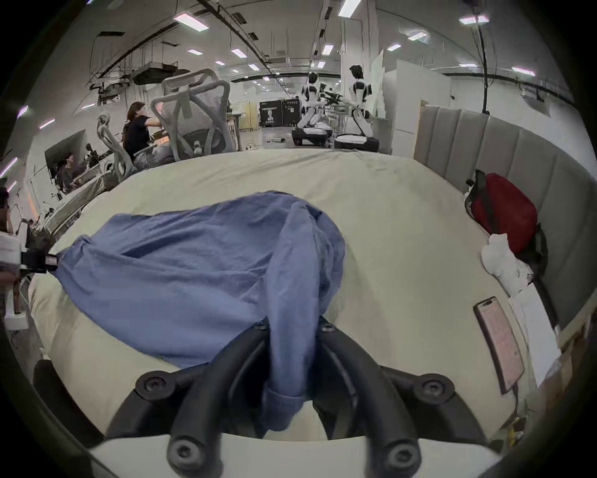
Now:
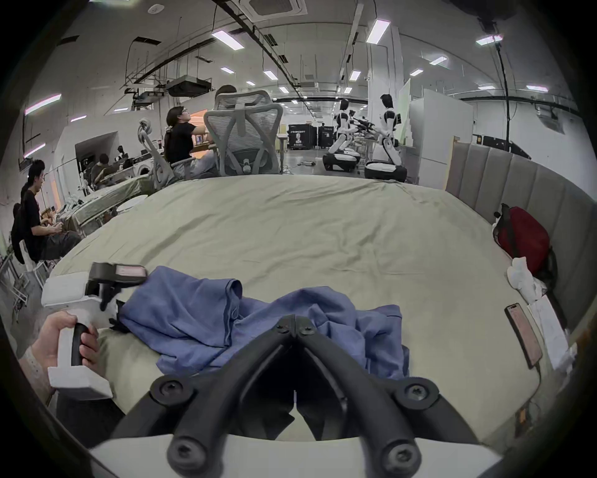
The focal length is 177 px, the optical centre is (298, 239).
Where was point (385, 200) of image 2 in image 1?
[330, 169]
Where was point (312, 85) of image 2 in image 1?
[283, 61]
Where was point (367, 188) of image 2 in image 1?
[314, 158]
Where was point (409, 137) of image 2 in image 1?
[382, 109]
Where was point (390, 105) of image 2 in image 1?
[360, 76]
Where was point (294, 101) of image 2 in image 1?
[265, 78]
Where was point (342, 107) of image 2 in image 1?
[311, 81]
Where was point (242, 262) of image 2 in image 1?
hidden
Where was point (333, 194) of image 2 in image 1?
[271, 167]
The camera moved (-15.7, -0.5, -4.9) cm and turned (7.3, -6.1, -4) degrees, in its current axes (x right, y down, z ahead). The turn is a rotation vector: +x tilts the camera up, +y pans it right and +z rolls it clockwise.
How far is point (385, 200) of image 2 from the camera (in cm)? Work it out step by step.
Match in image 1: (330, 169)
Lens distortion: too large to triangulate
Depth by eye ≈ 64.0 cm
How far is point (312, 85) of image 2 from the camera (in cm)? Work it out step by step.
Match in image 1: (283, 61)
Lens distortion: too large to triangulate
Depth by eye ≈ 539.9 cm
